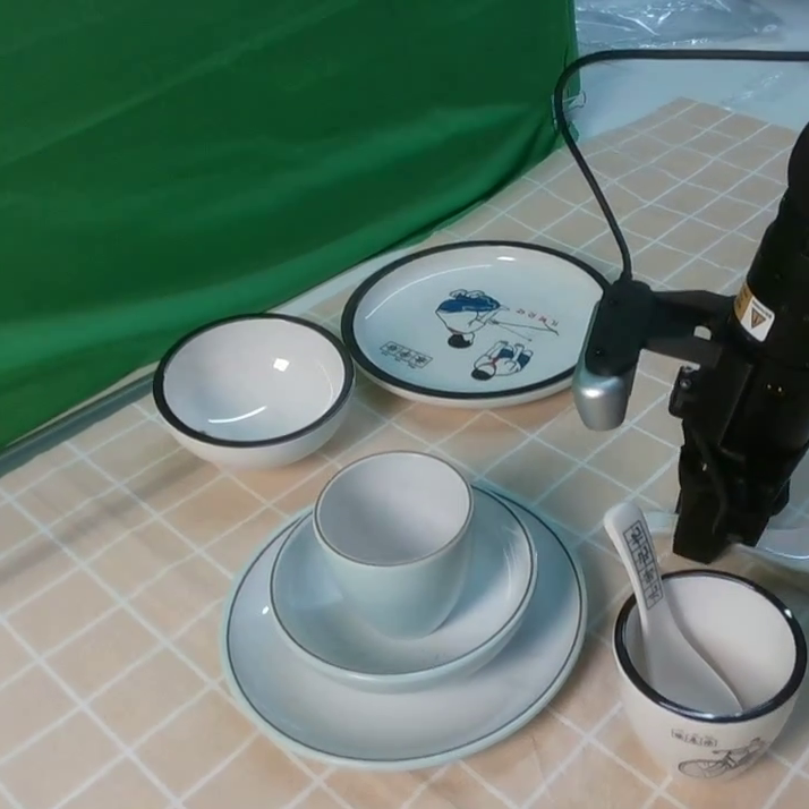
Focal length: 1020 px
More than 5 inches wide: is that true of the cup at (392, 505)? Answer: No
How far off is the cartoon plate from whoever took this picture? (in inches) Tell me briefly. Answer: I'd say 28.0 inches.
Estimate depth: the cup at (392, 505). (in inches) Tell me briefly. Answer: Maybe 19.4 inches.
